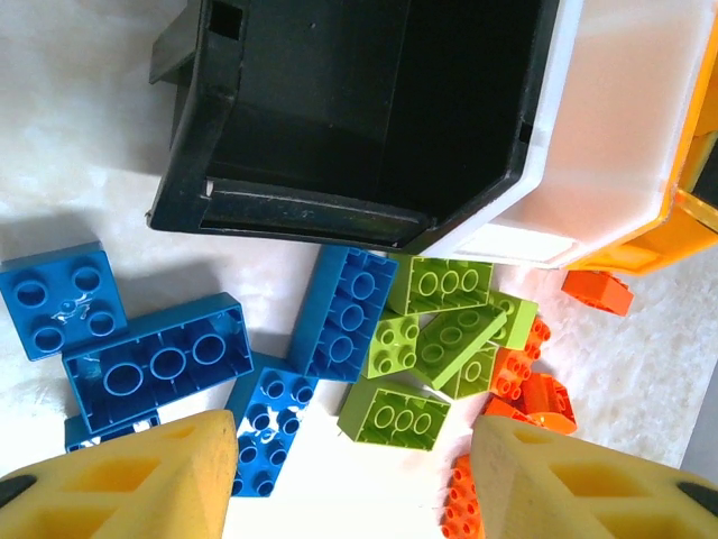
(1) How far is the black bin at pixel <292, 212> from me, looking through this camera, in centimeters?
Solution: 16.1 centimeters.
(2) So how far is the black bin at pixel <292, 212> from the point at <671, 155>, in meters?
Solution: 0.205 meters.
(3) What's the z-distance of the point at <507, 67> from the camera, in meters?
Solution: 0.163 meters.
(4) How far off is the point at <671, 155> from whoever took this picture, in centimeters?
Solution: 22.9 centimeters.
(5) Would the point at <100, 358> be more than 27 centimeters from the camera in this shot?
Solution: Nope.
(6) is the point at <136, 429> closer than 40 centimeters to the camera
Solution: Yep.
